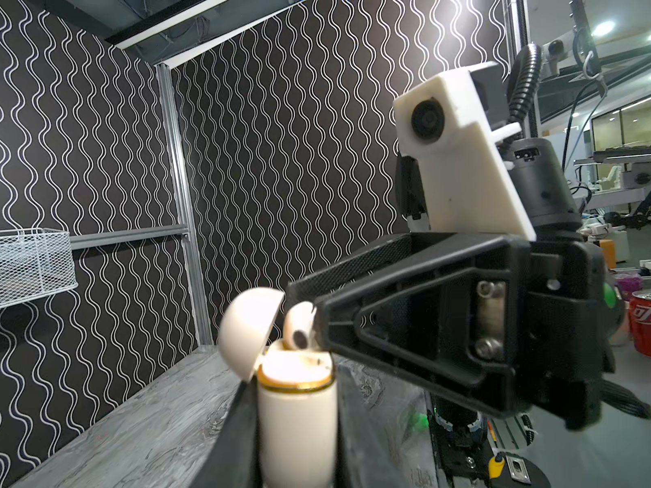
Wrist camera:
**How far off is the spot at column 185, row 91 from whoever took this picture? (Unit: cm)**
89.9 centimeters.

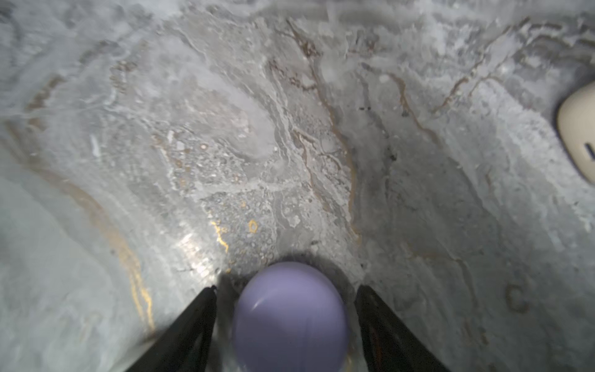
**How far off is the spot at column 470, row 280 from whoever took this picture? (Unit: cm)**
10.5 centimeters.

